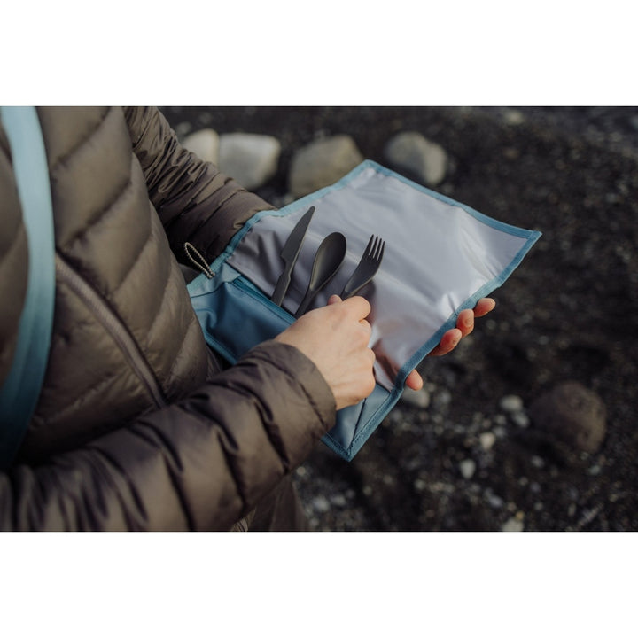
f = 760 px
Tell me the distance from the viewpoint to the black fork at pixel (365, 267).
81.0 centimetres
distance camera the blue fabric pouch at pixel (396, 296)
79.2 centimetres
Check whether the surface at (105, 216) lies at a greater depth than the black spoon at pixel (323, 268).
no
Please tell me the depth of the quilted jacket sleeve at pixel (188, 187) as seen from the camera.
85.3 centimetres
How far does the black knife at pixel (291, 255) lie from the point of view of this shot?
82.7 centimetres
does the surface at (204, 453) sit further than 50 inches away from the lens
no
